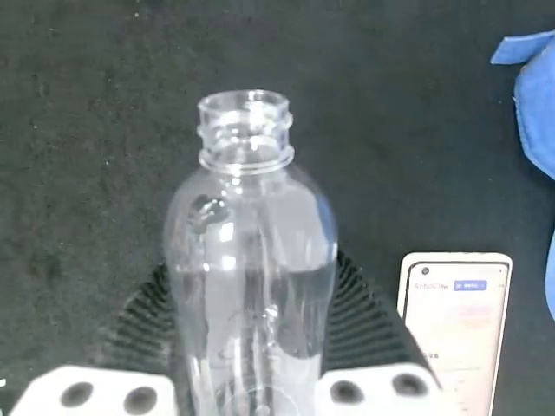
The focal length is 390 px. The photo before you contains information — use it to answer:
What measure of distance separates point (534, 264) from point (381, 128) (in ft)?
0.463

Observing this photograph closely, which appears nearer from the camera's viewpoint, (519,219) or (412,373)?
(412,373)

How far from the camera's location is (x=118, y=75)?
0.679 ft

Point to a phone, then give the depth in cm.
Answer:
(454, 321), 25.4 cm

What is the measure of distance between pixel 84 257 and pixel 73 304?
0.027 metres

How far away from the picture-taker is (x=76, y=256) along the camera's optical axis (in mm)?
216

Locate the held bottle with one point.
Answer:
[251, 217]

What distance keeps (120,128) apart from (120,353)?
0.152 meters

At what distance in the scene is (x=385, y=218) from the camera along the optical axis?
0.241m

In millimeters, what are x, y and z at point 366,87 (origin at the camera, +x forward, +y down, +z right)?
(229, -68, 55)

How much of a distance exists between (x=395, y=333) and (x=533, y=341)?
243 mm

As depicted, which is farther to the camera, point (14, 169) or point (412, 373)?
point (14, 169)

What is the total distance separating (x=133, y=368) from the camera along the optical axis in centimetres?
8.4

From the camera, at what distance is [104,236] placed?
21.7cm

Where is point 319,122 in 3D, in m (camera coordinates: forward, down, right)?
(0.227, -0.047, 0.027)

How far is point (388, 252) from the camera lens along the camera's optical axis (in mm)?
244

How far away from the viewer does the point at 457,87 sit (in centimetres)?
23.8

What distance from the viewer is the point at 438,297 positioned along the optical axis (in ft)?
0.821

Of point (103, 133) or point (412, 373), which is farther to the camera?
point (103, 133)
